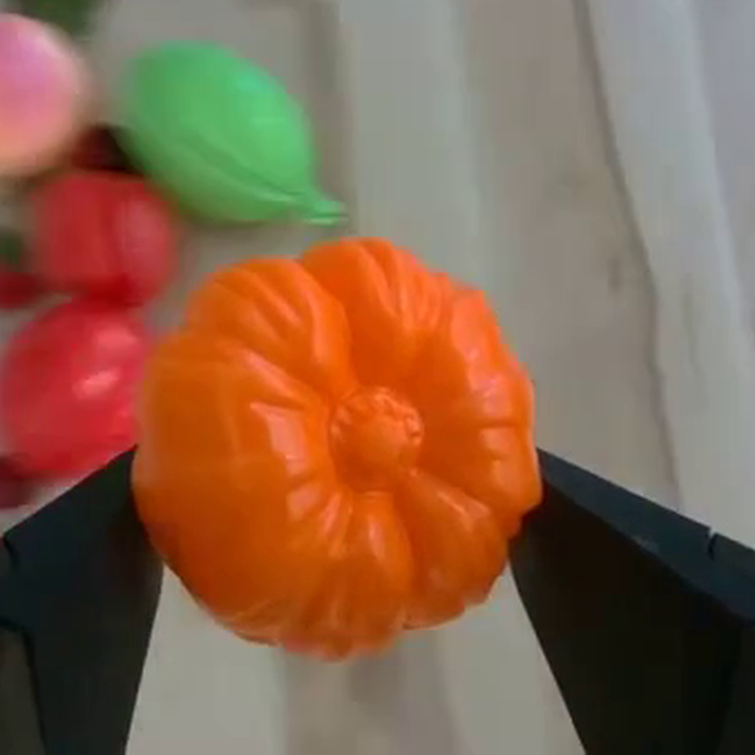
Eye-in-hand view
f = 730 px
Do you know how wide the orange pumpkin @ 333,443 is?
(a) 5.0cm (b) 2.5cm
(a) 5.0cm
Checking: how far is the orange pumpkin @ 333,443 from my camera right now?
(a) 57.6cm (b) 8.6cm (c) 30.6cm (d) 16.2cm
(b) 8.6cm
